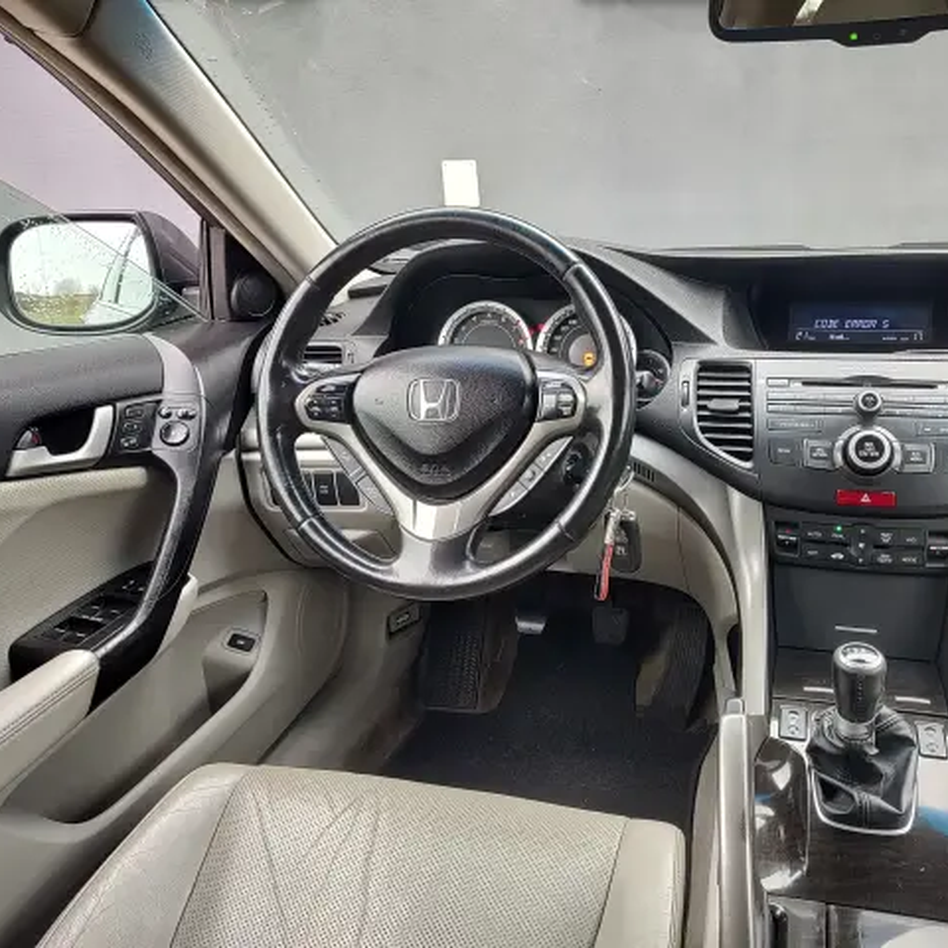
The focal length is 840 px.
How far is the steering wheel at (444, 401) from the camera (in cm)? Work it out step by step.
Edge pixels: (444, 208), (444, 601)
Physical size ≈ 38.5 cm
Size in pixels = 601 - 208 = 393 px
Depth = focal length * physical size / size in pixels = 840 * 38.5 / 393 = 82.3 cm
